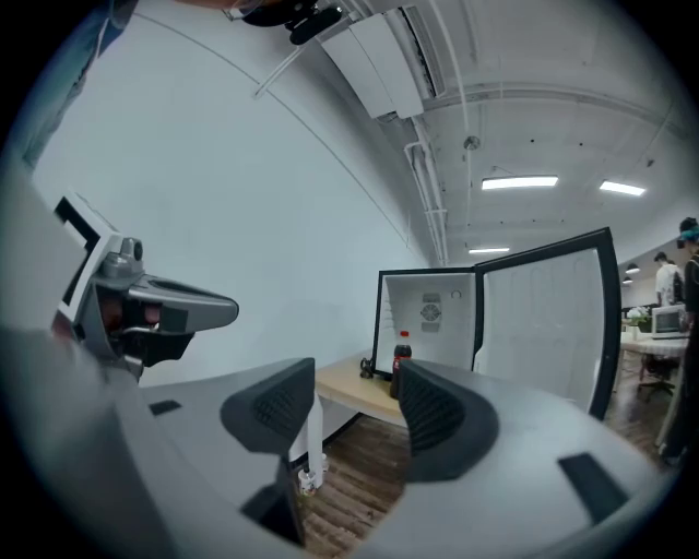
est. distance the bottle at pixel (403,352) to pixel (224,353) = 0.65 meters
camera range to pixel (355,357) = 0.96 meters
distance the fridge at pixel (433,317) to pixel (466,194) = 3.72 meters
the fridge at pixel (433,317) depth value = 0.76 meters
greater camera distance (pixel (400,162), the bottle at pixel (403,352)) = pixel (400,162)
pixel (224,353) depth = 0.50 meters
